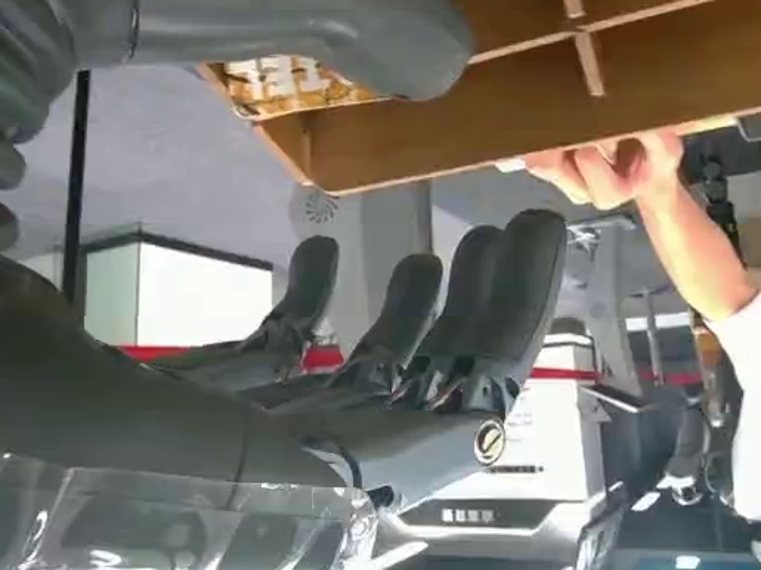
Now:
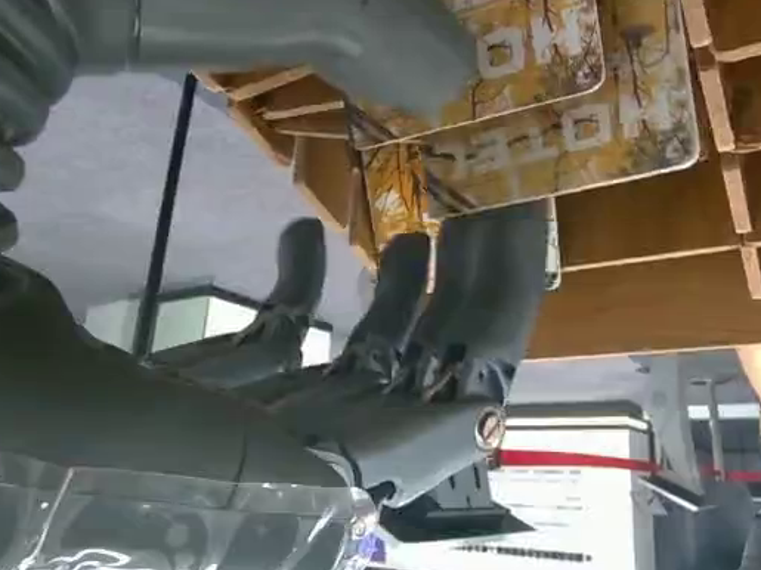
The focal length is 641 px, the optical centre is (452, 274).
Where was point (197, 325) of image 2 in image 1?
[129, 278]
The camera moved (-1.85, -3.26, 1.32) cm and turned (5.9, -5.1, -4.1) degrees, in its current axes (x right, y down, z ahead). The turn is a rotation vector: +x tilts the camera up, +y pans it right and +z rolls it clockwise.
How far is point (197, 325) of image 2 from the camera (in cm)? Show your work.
In image 1: (129, 278)
Lens distortion: small
Without the rotation = (129, 278) rotated by (-5.9, 5.1, 4.1) degrees = (195, 322)
Disparity in y = 322 - 325 = -3 px, too small to triangulate
Depth by eye ≈ 276.1 cm
